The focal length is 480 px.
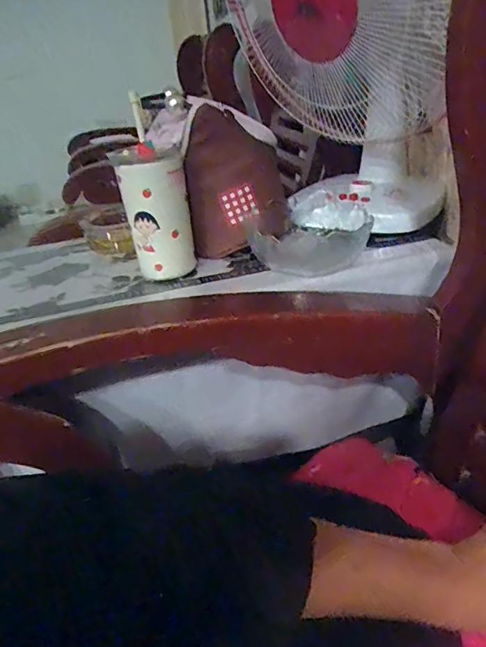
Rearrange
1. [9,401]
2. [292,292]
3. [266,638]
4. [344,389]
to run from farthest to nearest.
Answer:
[344,389]
[292,292]
[9,401]
[266,638]

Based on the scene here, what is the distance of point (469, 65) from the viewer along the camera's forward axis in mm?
434

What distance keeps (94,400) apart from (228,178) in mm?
355

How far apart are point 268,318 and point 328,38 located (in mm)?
517

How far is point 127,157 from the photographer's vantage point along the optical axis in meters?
0.598

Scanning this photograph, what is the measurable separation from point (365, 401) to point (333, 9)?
58.9cm

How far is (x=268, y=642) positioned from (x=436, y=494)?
0.228 m

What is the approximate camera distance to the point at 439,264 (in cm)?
61.9

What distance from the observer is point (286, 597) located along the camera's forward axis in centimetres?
34.0

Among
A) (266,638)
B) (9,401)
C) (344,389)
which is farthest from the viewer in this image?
(344,389)

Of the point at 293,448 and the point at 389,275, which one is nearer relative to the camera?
the point at 389,275

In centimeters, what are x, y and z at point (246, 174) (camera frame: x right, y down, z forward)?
(0.6, -21.9, 71.1)

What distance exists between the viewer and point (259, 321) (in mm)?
498

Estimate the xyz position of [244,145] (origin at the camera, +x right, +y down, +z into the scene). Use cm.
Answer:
(0.1, -24.6, 66.8)

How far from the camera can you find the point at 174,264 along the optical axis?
2.211ft

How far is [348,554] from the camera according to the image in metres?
0.322

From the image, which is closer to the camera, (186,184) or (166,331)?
(166,331)

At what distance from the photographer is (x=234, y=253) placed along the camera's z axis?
2.259 feet

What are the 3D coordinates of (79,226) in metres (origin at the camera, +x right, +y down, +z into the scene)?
(-0.273, -0.162, 0.805)

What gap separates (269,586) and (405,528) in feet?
0.358

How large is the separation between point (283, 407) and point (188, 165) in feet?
1.122

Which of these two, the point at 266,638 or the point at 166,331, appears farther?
the point at 166,331

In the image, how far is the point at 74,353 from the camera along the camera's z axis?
18.26 inches
